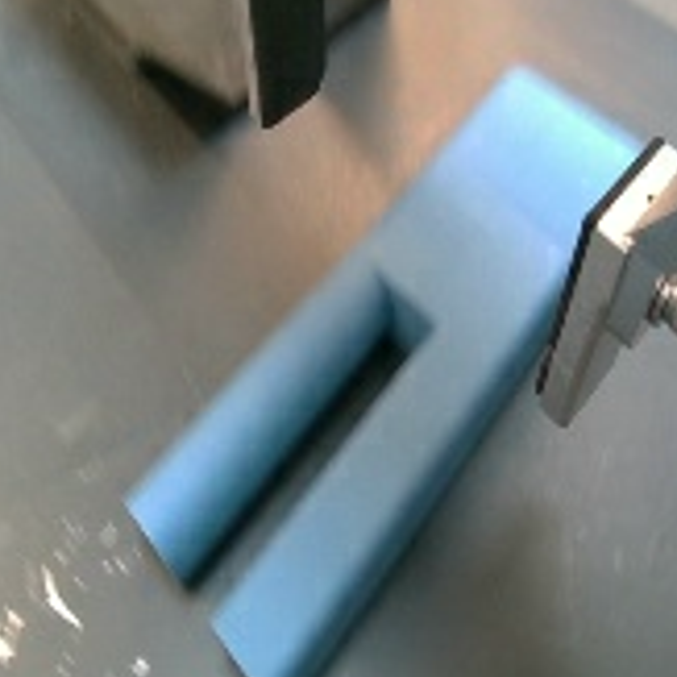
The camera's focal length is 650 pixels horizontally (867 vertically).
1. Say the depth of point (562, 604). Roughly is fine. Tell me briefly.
Close to 15cm.
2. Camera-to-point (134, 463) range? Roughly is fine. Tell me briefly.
Its depth is about 18cm.
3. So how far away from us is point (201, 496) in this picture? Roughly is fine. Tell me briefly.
15cm or so.
